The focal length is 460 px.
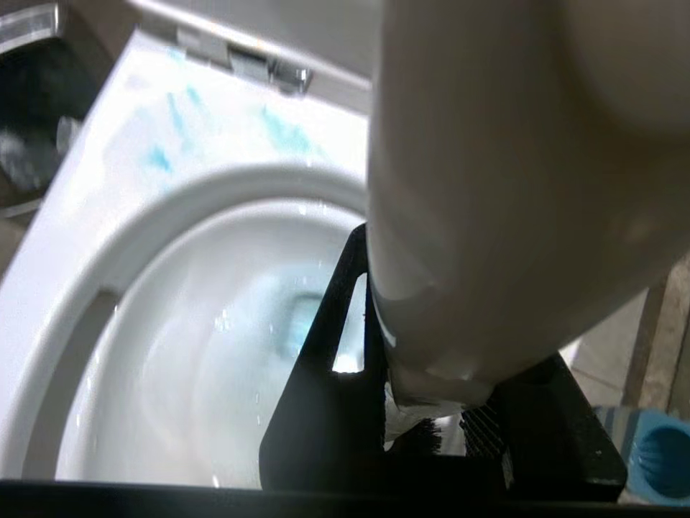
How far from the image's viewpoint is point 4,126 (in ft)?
1.752

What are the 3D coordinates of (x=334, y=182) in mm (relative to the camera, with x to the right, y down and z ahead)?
(-7, -57, 346)

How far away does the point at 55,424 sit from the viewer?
333 millimetres

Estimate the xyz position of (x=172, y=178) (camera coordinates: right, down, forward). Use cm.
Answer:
(-12.2, -5.7, 33.5)

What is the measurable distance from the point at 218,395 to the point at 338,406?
0.391 metres

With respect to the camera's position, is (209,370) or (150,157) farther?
(209,370)

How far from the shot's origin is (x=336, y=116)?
1.131 feet

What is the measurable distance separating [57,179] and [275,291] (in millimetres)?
210

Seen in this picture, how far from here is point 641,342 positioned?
0.713 m

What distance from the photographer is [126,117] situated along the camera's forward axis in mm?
347

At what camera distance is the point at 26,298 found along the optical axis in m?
0.314

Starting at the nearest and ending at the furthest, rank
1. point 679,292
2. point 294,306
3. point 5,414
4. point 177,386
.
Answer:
point 5,414 < point 177,386 < point 294,306 < point 679,292

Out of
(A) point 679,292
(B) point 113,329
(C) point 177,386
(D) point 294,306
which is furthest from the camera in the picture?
(A) point 679,292

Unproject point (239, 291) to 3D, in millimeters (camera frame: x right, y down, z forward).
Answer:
(-100, 31, 449)

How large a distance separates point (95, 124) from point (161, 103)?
0.160ft

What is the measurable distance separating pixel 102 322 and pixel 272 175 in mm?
171

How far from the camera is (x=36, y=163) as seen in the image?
20.42 inches

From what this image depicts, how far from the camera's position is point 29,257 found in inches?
12.64

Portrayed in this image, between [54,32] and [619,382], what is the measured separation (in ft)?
2.937

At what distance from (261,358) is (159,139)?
23.3 cm

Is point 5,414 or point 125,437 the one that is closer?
point 5,414

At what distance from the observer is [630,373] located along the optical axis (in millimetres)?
710

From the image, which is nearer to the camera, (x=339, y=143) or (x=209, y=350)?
(x=339, y=143)
